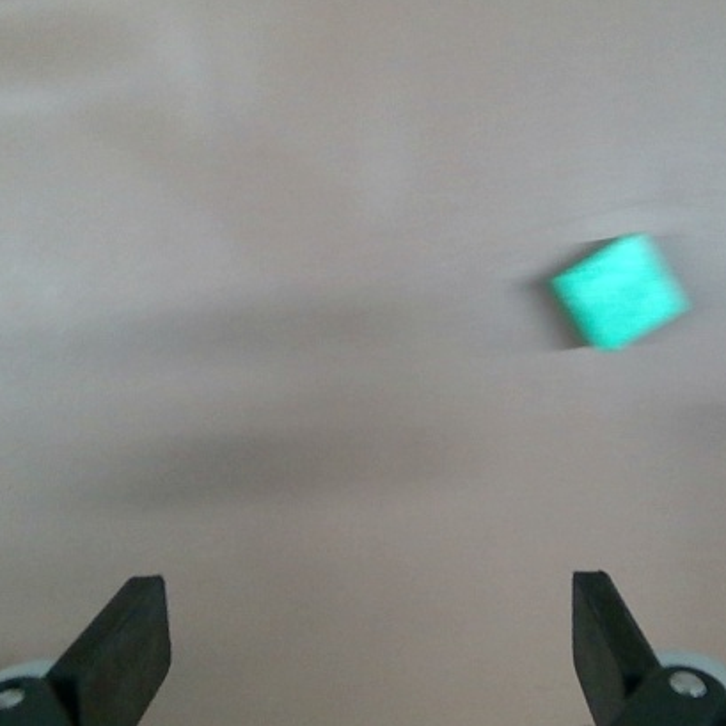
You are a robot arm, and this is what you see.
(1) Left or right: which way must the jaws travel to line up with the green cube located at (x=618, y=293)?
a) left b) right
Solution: b
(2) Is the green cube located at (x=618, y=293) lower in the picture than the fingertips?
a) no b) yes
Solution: a
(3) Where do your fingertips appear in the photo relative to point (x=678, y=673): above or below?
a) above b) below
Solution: a
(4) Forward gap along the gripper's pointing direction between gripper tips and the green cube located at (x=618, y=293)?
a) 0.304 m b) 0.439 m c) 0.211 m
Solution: c
